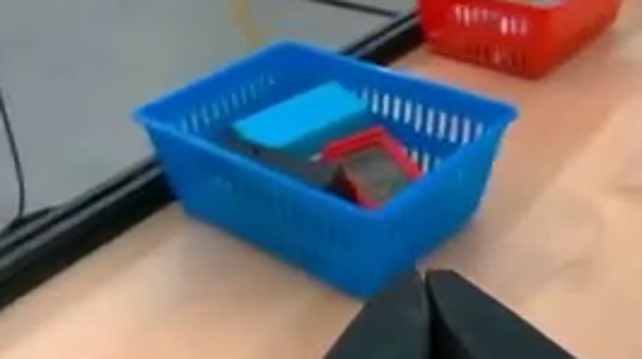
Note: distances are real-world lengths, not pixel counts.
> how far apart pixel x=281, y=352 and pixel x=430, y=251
Looks like 9 cm.
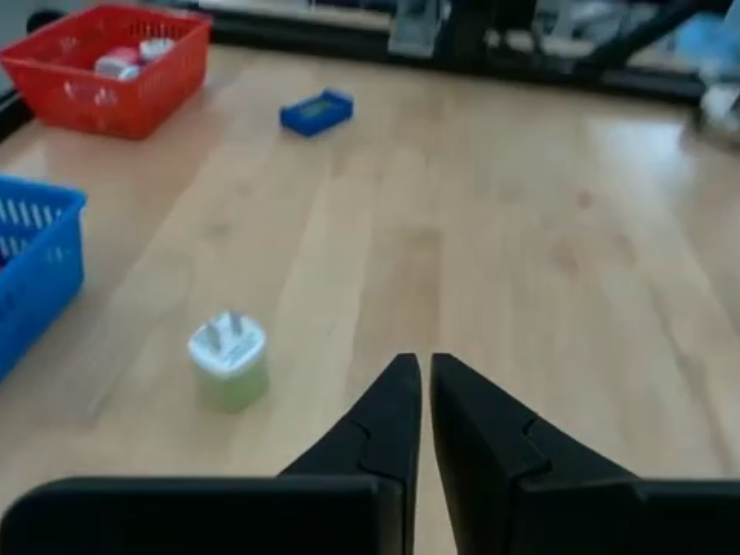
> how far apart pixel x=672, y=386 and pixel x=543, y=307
Looks like 8 cm.
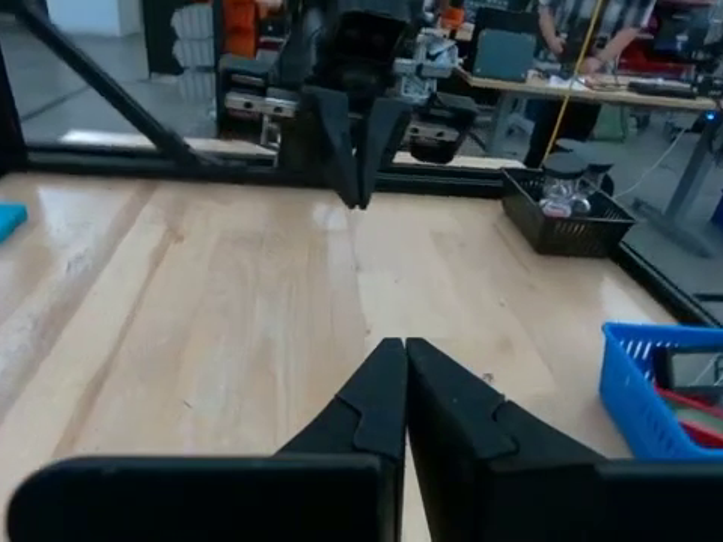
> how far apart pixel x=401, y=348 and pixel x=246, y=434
Looks like 24 cm.
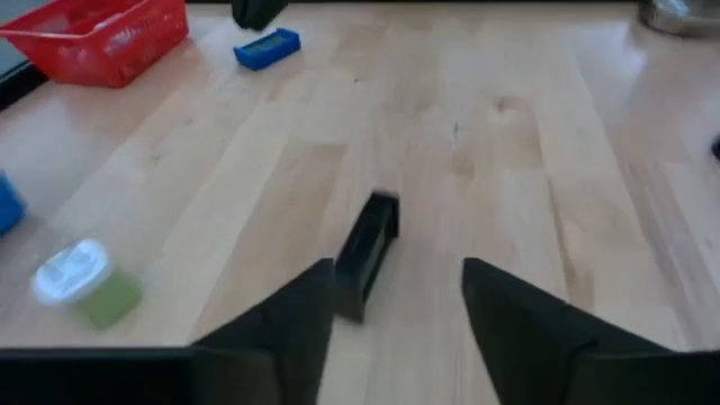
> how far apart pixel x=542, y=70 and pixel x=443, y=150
Looks like 15 cm.
